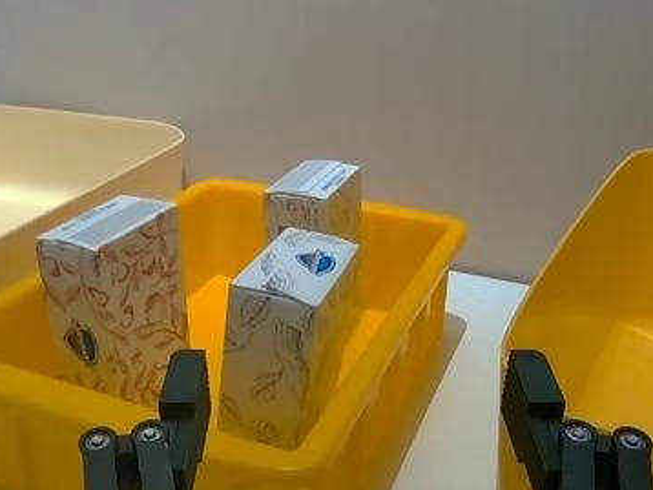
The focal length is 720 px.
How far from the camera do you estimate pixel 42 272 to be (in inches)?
12.27

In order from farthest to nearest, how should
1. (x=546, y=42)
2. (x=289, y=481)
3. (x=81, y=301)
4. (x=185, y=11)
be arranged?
(x=185, y=11) > (x=546, y=42) > (x=81, y=301) > (x=289, y=481)

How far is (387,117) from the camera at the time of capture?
50.8 centimetres

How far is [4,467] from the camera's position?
0.295 metres

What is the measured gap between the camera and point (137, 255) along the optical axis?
0.322 meters

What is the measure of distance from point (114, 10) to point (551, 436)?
509 mm

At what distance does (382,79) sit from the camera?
0.499 m

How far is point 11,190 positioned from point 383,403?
44.9 cm

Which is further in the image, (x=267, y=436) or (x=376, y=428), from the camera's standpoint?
(x=376, y=428)

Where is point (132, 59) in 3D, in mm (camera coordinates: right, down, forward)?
(-156, -149, 567)

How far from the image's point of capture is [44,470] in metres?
0.283

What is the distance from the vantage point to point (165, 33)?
547mm

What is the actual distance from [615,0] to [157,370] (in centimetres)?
33.9

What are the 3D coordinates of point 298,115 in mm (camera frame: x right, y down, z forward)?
(-21, -97, 533)

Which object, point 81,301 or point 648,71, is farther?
point 648,71

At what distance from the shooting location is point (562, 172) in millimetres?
478

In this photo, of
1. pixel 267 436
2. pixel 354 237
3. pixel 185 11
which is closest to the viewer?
pixel 267 436

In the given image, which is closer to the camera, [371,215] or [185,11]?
[371,215]

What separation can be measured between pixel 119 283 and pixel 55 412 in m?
0.075

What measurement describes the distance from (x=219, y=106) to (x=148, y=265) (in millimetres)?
253

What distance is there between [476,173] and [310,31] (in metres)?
0.154

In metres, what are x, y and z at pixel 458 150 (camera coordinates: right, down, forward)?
(0.091, -0.066, 0.498)

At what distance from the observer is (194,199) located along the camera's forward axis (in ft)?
1.503
